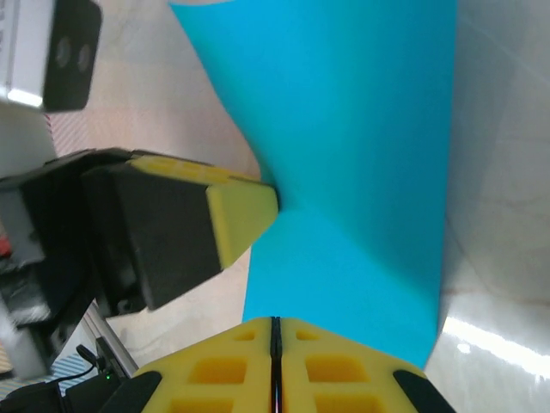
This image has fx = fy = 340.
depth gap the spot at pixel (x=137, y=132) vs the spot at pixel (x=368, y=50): 166 mm.
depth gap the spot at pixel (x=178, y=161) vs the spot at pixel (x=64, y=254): 42 mm.
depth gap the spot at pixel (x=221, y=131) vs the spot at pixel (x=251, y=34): 32 mm.
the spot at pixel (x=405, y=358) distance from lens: 122 mm.
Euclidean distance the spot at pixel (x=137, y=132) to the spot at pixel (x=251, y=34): 160 mm.
